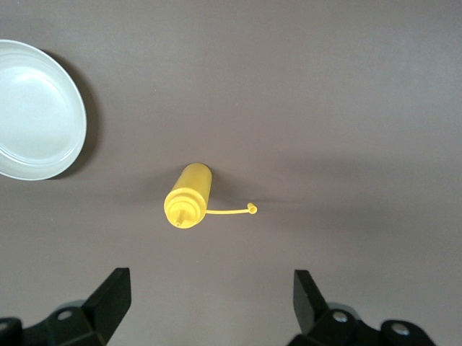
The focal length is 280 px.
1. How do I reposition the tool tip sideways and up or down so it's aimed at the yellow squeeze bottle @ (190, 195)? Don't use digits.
left: three centimetres and up: two centimetres
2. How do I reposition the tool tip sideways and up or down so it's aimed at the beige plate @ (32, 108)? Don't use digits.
left: twenty-nine centimetres and up: thirteen centimetres
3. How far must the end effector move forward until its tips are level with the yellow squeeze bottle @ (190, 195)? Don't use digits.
fifteen centimetres
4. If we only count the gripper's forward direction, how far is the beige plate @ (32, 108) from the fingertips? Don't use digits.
twenty-seven centimetres
